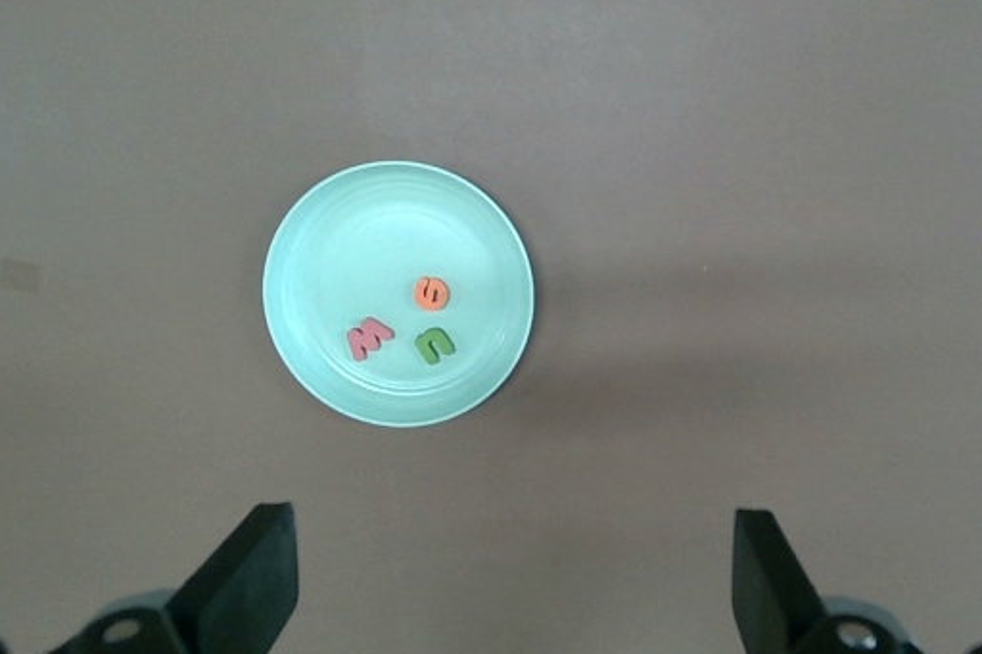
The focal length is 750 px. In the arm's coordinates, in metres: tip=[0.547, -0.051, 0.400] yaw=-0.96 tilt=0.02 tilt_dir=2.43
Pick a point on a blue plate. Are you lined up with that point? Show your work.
Blue plate: at (397, 275)
Going straight down, the gripper lands at: (559, 269)
Error right in the picture: about -0.122 m
Error up in the picture: about -0.003 m
Picture right, in the arm's axes = (cos(yaw), sin(yaw)) = (cos(-0.96), sin(-0.96)) = (0.574, -0.819)
Picture up, in the arm's axes = (-sin(yaw), cos(yaw)) = (0.819, 0.574)
Move = error right * picture right + error up * picture up = -0.122 * (0.574, -0.819) + (-0.003) * (0.819, 0.574) = (-0.072, 0.098) m
Target = tip + move = (0.547, -0.051) + (-0.072, 0.098) = (0.475, 0.047) m
Length of the move = sqrt((-0.072)^2 + 0.098^2) = 0.122 m
Lined up (within 0.02 m)? 0.122 >= 0.02, so no
